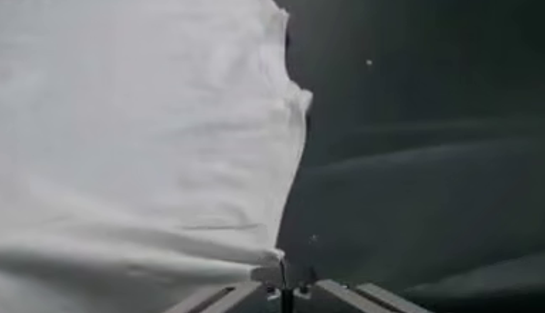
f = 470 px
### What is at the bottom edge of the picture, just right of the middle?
Part of the gripper

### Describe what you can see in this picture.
A large piece of white fabric with some wrinkles lies on a dark surface, covering the left side of the view. The right side is mostly bare, with a few faint pale streaks and specks. The gripper's two jaws reach in from the bottom edge, near the edge of the fabric.

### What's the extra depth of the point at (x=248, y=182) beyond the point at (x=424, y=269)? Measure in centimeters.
5.3

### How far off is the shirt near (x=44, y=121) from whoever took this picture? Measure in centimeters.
39.9

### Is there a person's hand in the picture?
No, there is no hand in view.

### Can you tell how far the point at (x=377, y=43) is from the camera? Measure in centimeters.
49.9

